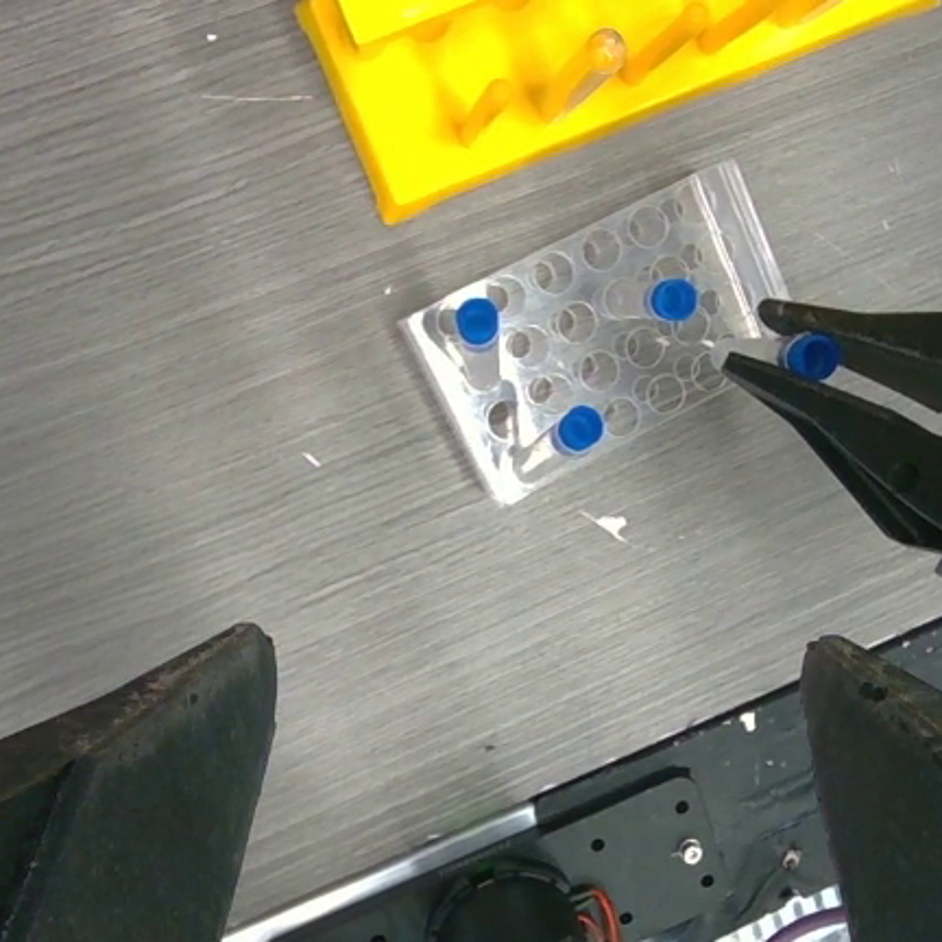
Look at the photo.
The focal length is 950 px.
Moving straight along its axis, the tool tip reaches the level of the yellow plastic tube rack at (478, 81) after 25 cm.
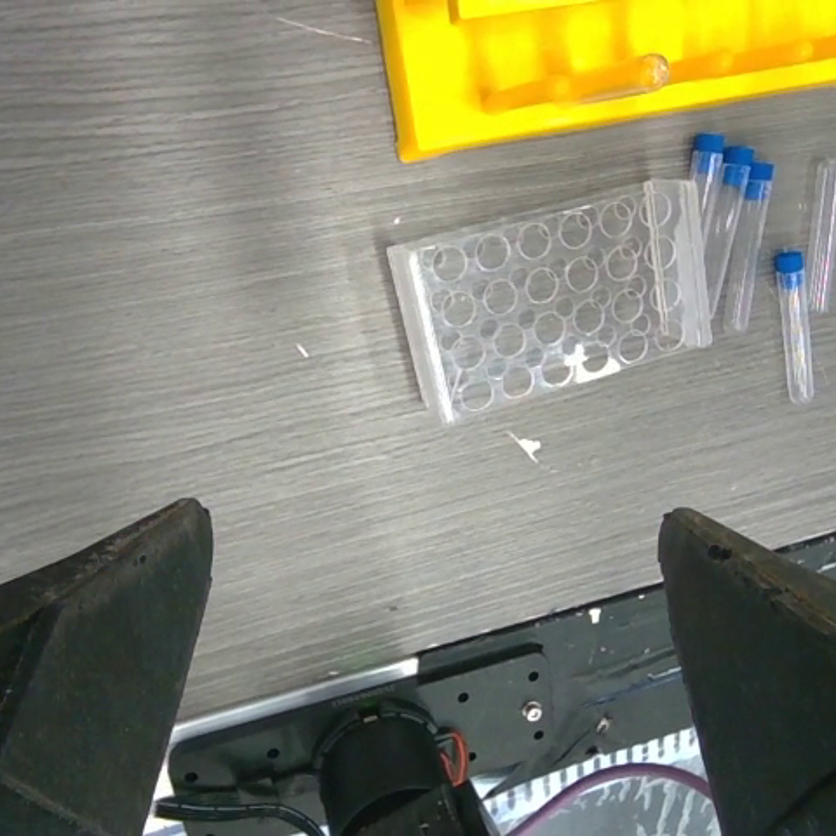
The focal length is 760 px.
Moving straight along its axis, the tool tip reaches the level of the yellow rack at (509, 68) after 23 cm.
